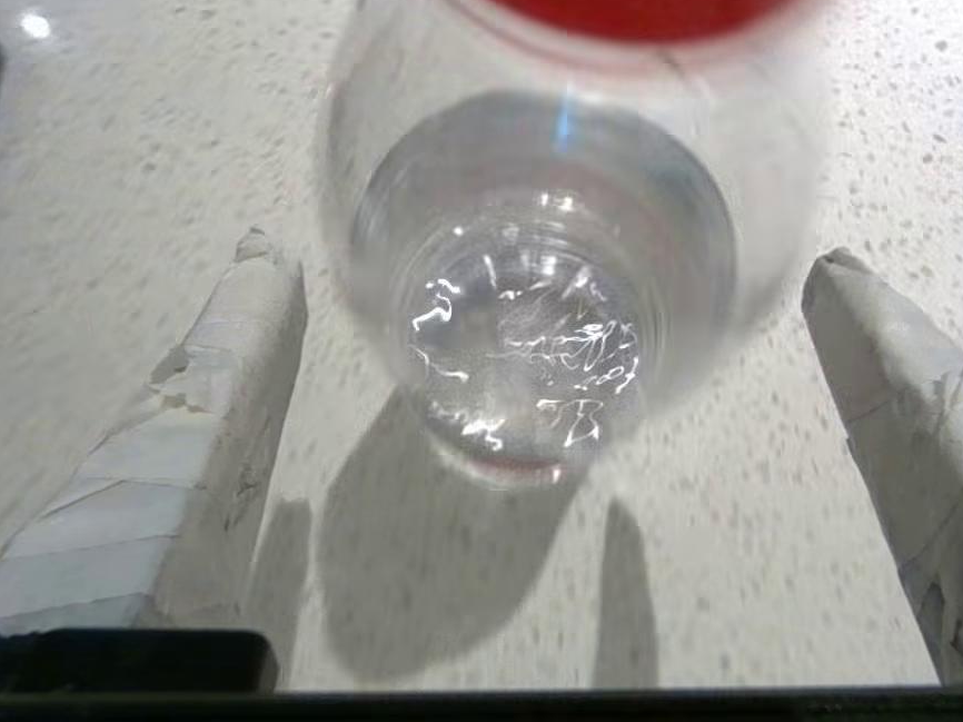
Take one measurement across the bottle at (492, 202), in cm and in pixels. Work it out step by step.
True size ≈ 16.0 cm
Edges: (320, 202), (811, 202)
Apparent size = 811 - 320 = 491 px
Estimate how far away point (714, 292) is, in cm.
21.8
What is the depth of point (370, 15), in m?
0.25
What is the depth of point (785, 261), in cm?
22.8
